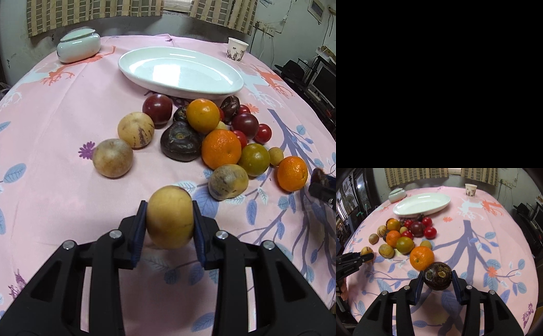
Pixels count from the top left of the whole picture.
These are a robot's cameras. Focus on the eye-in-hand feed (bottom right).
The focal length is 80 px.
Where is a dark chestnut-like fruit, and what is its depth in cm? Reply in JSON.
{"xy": [437, 276], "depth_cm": 10.3}
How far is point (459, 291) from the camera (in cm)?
7.3
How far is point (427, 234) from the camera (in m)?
0.188
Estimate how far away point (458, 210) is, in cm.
27.3
